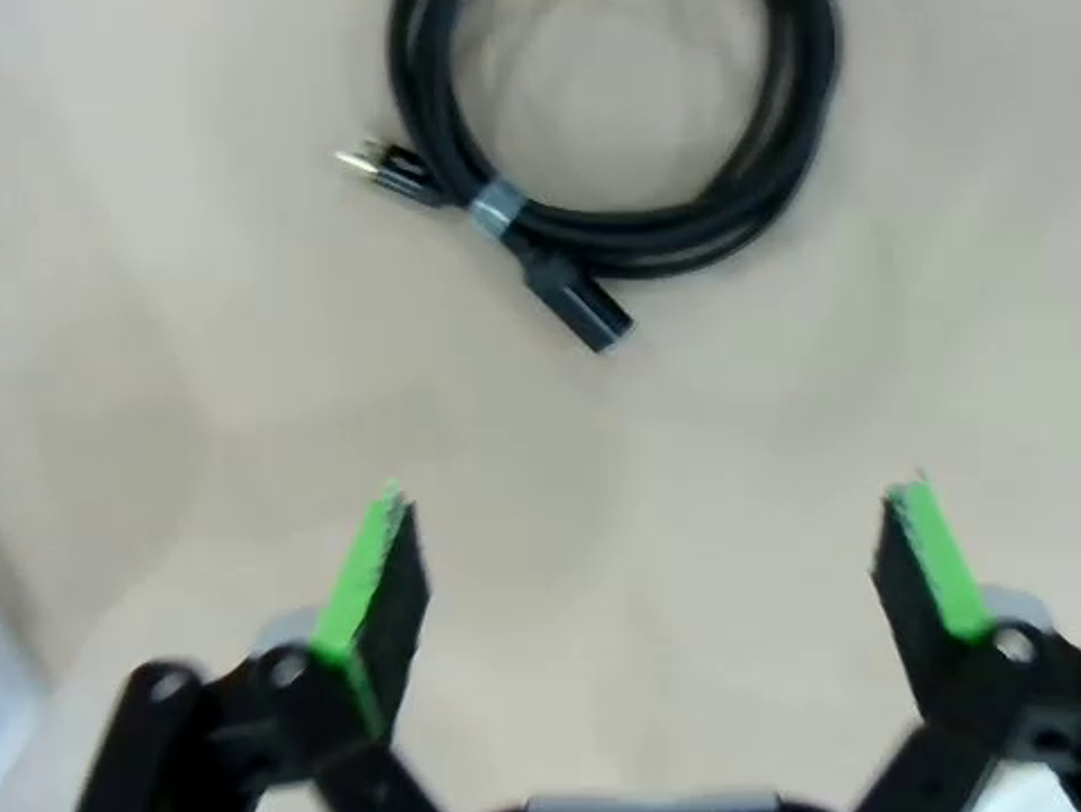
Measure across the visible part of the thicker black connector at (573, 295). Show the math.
Real span ≈ 3.4 cm
Opposite edges: (532, 254), (617, 339)
Apparent span = √((617 - 532)² + (339 - 254)²) = 120 px
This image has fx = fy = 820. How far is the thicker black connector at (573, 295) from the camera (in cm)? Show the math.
Distance from the camera = focal length × real span / apparent span = 820 × 3.4 / 120 = 23.2 cm
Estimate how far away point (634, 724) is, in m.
0.264
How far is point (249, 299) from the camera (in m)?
0.239
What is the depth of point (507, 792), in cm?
26.3
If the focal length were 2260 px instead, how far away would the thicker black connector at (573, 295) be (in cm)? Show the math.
Distance from the camera = focal length × real span / apparent span = 2260 × 3.4 / 120 = 64.0 cm
